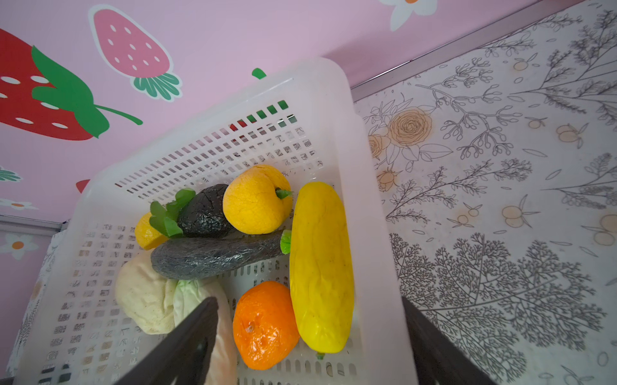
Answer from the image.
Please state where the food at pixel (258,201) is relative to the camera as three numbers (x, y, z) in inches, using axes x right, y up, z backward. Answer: (-1.7, -0.5, -7.7)
